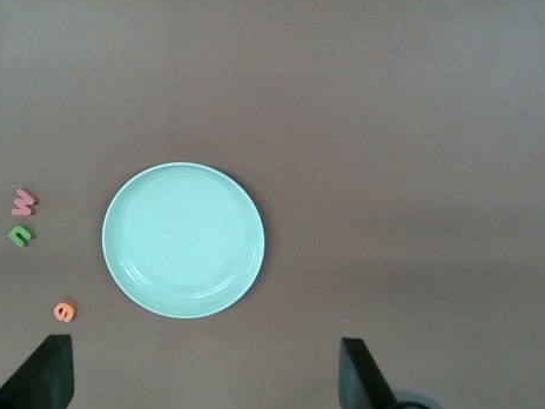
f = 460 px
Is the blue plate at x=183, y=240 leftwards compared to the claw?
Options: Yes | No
Yes
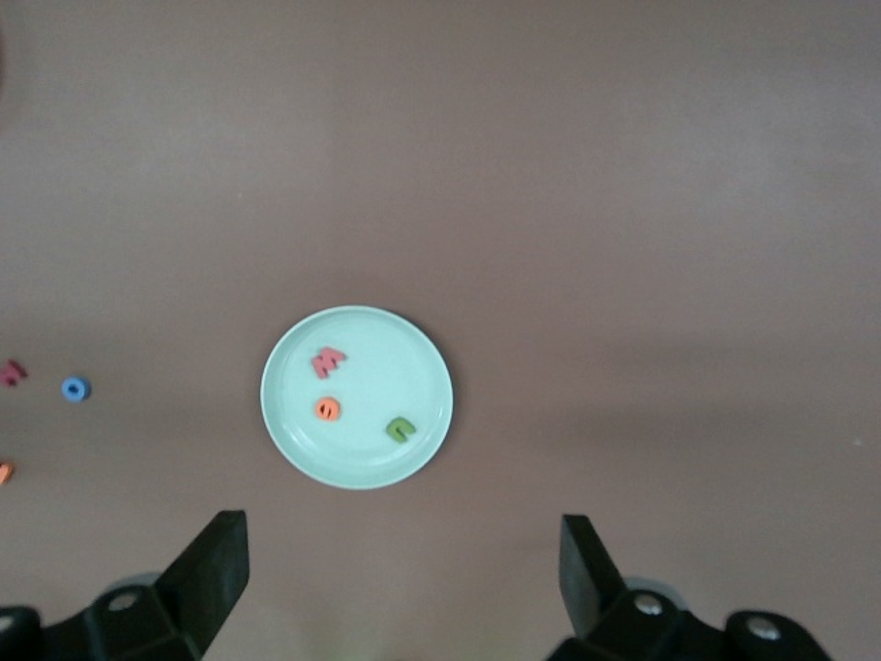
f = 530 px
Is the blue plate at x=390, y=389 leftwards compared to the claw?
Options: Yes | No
Yes
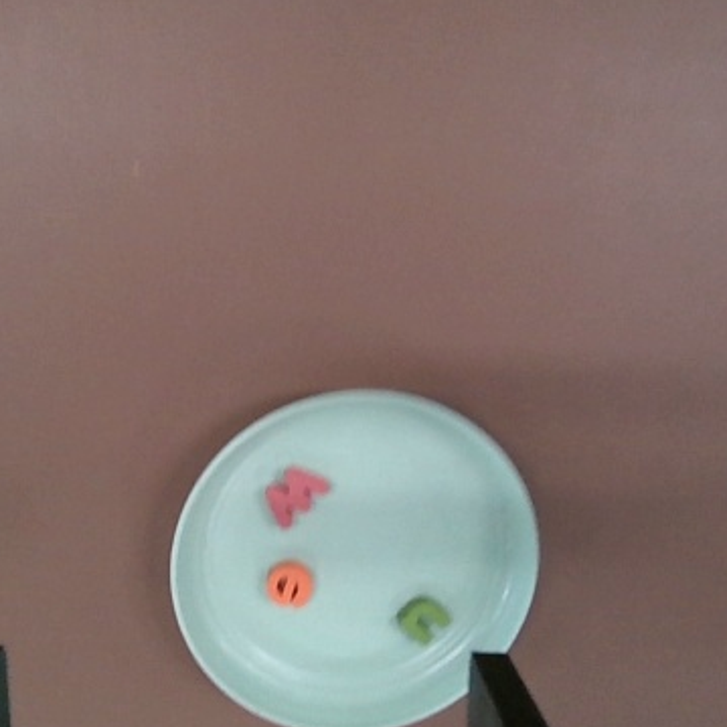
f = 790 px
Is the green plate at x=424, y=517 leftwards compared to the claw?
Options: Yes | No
No
